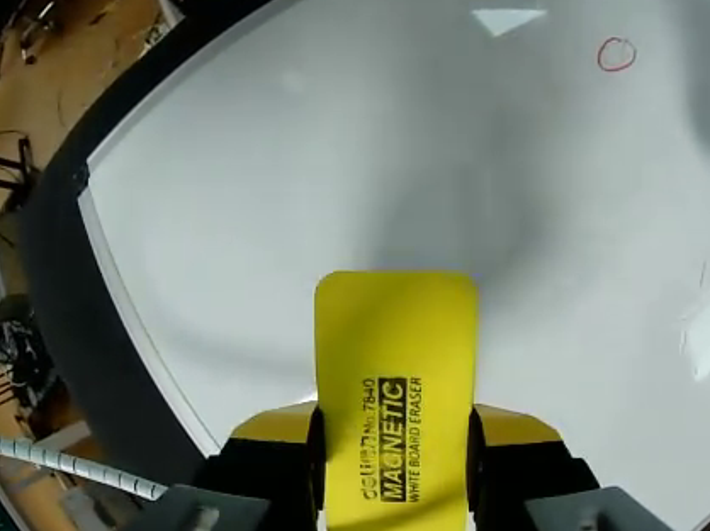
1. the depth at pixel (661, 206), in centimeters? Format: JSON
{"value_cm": 15.8}
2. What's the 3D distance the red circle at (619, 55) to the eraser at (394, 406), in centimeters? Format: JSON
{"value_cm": 24.9}
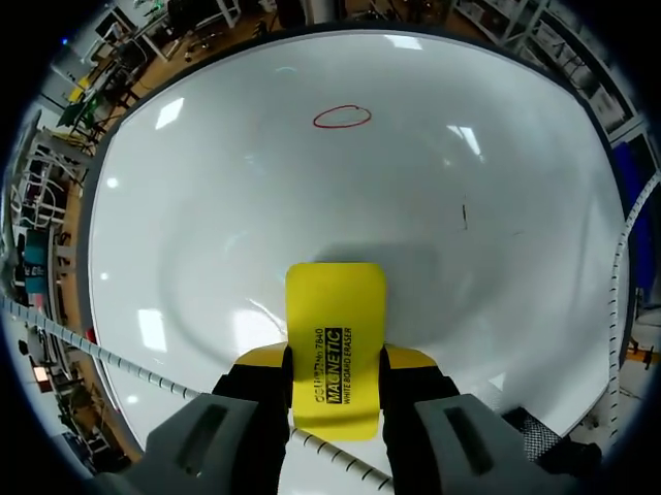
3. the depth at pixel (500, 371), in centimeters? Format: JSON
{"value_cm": 11.2}
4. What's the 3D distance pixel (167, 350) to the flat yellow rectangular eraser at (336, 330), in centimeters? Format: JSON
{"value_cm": 16.2}
